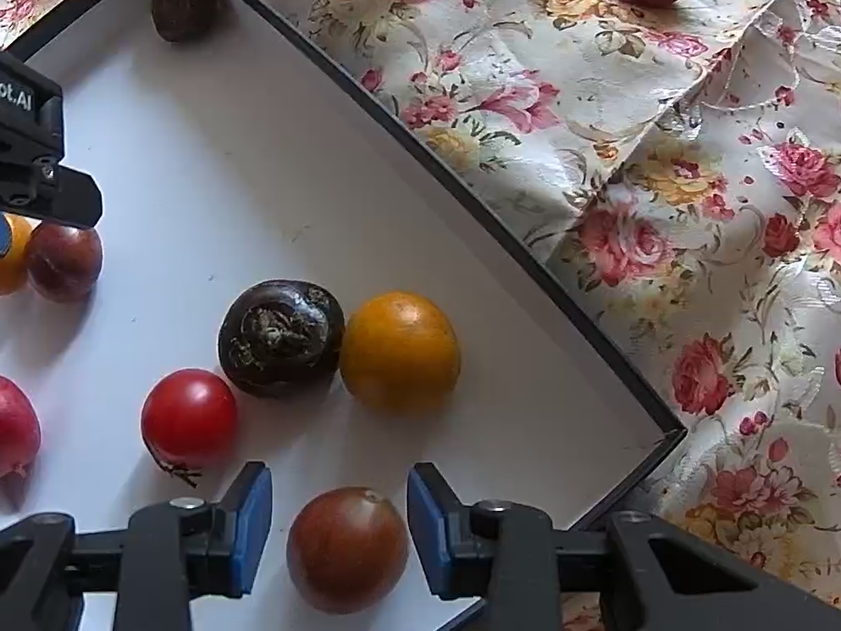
Estimate the camera's range to the dark red plum. [inches] A rough figure will do.
=> 9 inches
Estimate the camera's range to the orange fruit. [inches] A rough figure will do.
=> 7 inches
Estimate the camera's range to the floral cloth. [inches] A rough figure will do.
=> 7 inches
How far is the floral cloth at x=748, y=274 to the orange fruit at x=400, y=351, in inches? A rough figure will do.
=> 5 inches
